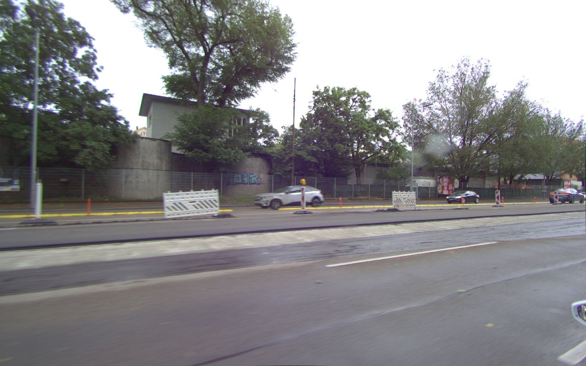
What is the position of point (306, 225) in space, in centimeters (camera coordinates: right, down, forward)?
(39, 129, 1011)

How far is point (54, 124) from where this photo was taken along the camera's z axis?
20743 millimetres

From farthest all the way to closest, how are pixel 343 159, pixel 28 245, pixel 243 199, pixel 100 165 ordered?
pixel 343 159, pixel 100 165, pixel 243 199, pixel 28 245

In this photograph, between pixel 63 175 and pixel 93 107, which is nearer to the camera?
pixel 63 175

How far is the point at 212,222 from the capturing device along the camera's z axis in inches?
390

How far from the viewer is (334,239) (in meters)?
8.17

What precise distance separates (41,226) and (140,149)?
56.3 feet

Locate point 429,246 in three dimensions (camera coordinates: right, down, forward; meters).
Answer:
(3.34, 1.48, 7.49)

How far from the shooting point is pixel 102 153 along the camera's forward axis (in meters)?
21.4

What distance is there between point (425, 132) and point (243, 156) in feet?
110

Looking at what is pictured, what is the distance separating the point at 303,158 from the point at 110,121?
17.8 m

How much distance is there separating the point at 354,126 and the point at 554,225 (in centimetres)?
2454

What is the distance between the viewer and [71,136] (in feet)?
65.8

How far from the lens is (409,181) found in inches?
1537

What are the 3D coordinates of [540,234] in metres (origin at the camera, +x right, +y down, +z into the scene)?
(8.30, 1.59, 10.16)

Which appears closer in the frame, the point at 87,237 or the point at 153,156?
the point at 87,237

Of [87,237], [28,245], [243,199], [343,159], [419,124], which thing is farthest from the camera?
[419,124]

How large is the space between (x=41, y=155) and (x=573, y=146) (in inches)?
3127

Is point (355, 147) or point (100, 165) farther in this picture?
point (355, 147)

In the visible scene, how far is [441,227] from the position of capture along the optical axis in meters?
10.9

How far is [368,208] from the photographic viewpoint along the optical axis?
693 inches

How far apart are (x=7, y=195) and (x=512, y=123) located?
55332 mm

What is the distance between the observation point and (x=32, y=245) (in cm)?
652
